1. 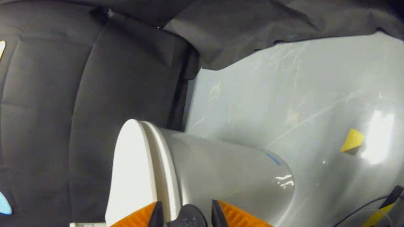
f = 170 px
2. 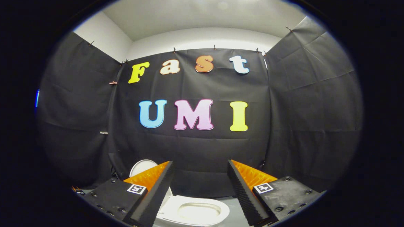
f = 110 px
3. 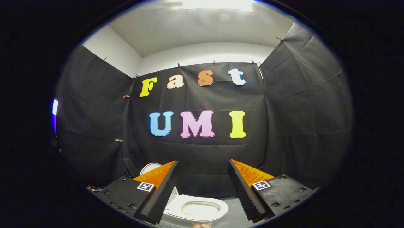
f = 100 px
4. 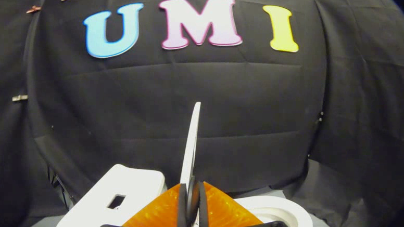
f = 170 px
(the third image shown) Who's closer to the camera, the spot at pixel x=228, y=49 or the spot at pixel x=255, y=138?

The spot at pixel x=255, y=138, by the look of it.

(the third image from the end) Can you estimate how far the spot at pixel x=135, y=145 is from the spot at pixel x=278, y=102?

154.1 centimetres

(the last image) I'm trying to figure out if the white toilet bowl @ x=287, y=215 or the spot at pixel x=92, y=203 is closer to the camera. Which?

The spot at pixel x=92, y=203 is in front.

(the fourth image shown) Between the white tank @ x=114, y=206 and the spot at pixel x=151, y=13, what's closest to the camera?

The white tank @ x=114, y=206 is closer.

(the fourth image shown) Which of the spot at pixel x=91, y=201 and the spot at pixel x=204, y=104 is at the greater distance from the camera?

The spot at pixel x=204, y=104 is more distant.

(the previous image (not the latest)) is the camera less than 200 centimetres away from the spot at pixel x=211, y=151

yes

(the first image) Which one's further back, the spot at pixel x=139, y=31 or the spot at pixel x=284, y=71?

The spot at pixel x=139, y=31 lies farther out.

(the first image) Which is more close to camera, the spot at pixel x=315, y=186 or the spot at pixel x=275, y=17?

The spot at pixel x=315, y=186 is the nearer one.

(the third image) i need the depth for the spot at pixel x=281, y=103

About 81.0 centimetres.

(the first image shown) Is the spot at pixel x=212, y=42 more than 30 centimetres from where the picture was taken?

yes

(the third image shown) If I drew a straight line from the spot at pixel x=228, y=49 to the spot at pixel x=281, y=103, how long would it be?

I'd say 188.2 centimetres.

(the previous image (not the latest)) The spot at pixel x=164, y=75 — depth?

The depth is 134.2 centimetres.

